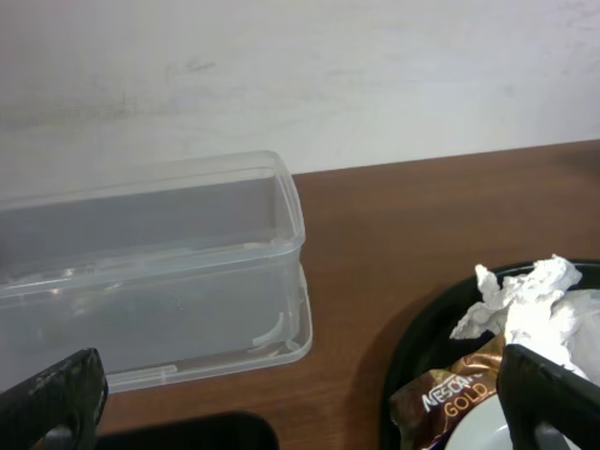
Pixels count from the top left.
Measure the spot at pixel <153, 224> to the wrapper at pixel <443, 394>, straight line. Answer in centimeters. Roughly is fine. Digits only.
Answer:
34
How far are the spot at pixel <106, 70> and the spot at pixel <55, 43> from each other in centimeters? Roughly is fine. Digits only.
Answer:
6
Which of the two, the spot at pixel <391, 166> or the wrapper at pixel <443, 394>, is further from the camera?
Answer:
spot at pixel <391, 166>
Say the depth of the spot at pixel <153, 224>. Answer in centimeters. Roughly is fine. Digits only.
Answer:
45
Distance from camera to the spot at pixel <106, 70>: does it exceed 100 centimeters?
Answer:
no
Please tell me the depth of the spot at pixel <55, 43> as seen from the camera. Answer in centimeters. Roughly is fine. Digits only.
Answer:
50
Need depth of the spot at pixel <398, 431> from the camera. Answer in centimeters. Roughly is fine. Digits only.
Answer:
25
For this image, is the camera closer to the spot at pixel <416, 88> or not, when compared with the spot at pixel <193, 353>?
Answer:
no
